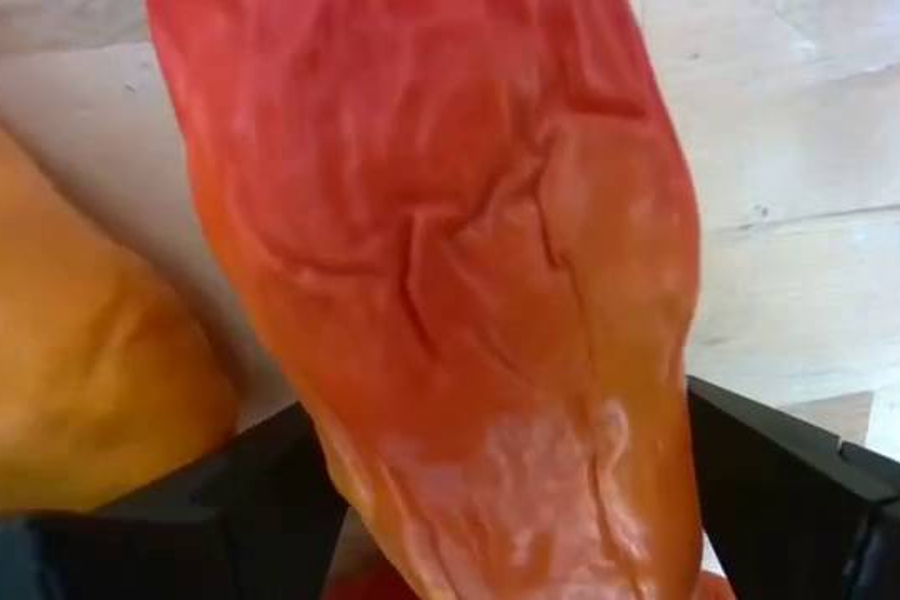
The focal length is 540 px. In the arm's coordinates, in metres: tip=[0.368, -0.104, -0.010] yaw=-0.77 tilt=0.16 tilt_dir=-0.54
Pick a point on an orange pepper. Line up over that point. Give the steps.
Orange pepper: at (50, 367)
Spot straight below the gripper: (522, 400)
Gap right in the picture ≈ -0.075 m
Gap up in the picture ≈ 0.021 m
Picture right, in the arm's axes = (cos(yaw), sin(yaw)) = (cos(-0.77), sin(-0.77)) = (0.718, -0.696)
Picture up, in the arm's axes = (-sin(yaw), cos(yaw)) = (0.696, 0.718)
Move = gap right × picture right + gap up × picture up = -0.075 × (0.718, -0.696) + 0.021 × (0.696, 0.718) = (-0.039, 0.067) m
Goal = tip + move = (0.368, -0.104) + (-0.039, 0.067) = (0.329, -0.037) m
Distance to move = √((-0.039)² + 0.067²) = 0.078 m
Lined up to begin with (within 0.02 m)? 0.078 ≥ 0.02, so no
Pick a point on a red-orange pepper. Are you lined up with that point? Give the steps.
Red-orange pepper: at (454, 317)
Spot straight below the gripper: (522, 400)
Gap right in the picture ≈ -0.018 m
Gap up in the picture ≈ 0.030 m
Picture right, in the arm's axes = (cos(yaw), sin(yaw)) = (cos(-0.77), sin(-0.77)) = (0.718, -0.696)
Picture up, in the arm's axes = (-sin(yaw), cos(yaw)) = (0.696, 0.718)
Move = gap right × picture right + gap up × picture up = -0.018 × (0.718, -0.696) + 0.030 × (0.696, 0.718) = (0.008, 0.034) m
Goal = tip + move = (0.368, -0.104) + (0.008, 0.034) = (0.376, -0.070) m
Distance to move = √(0.008² + 0.034²) = 0.035 m
Lined up (within 0.02 m)? 0.035 ≥ 0.02, so no
